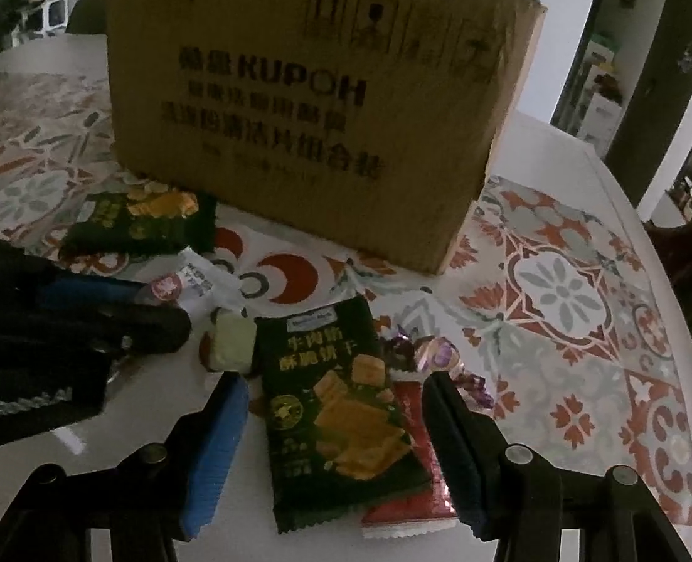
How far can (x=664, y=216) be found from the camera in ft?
5.460

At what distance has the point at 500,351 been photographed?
0.182 m

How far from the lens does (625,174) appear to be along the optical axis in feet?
7.671

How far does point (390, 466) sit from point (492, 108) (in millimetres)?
137

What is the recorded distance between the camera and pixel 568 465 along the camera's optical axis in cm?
13.9

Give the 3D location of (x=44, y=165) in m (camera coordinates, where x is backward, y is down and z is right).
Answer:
(-0.231, -0.092, -0.241)

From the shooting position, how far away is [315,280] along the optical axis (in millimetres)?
194

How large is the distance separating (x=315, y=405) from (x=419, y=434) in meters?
0.037

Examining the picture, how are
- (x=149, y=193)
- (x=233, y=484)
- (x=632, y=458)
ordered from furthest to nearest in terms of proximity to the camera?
(x=149, y=193), (x=632, y=458), (x=233, y=484)

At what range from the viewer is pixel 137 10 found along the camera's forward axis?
0.149 metres

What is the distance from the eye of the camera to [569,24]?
906 millimetres

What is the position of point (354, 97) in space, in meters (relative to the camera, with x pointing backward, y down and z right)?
(-0.154, -0.079, 0.004)

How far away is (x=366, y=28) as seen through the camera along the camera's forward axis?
0.433 ft

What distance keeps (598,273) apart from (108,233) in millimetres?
326

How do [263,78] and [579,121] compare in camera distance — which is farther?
[579,121]

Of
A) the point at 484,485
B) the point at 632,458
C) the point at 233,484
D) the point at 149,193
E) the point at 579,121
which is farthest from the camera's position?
the point at 579,121

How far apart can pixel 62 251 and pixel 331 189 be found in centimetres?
15.3

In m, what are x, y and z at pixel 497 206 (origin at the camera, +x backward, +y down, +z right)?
(-0.285, -0.058, 0.120)

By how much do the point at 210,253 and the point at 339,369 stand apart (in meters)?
0.101

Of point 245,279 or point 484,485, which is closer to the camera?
point 484,485

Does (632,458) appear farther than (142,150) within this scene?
No

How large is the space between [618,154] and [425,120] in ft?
11.041

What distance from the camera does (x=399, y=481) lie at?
0.107 m
